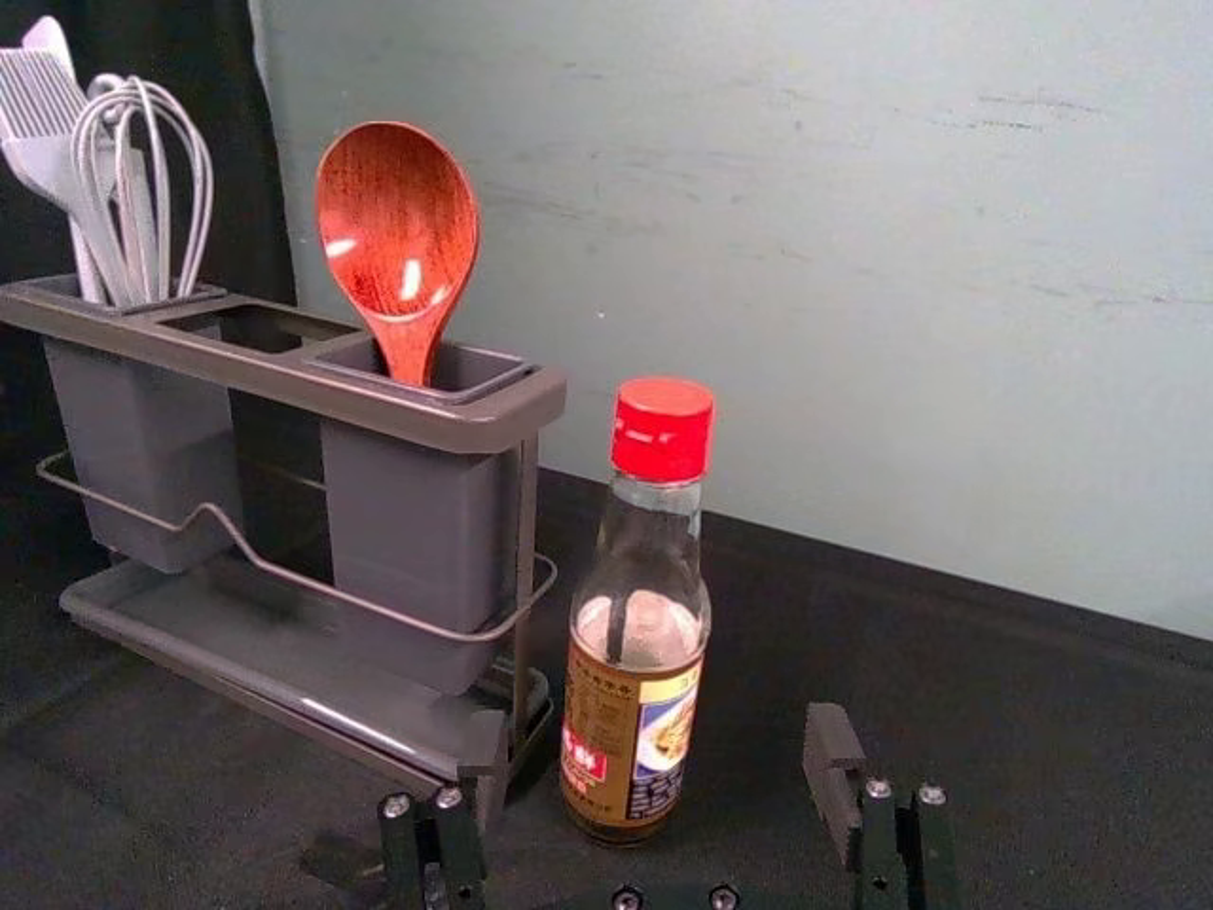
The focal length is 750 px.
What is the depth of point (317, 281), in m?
0.946
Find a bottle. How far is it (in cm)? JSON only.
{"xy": [641, 611], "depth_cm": 23.1}
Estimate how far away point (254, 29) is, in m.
0.837
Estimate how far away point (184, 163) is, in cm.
84.6
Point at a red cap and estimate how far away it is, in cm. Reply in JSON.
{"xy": [664, 412], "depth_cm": 21.0}
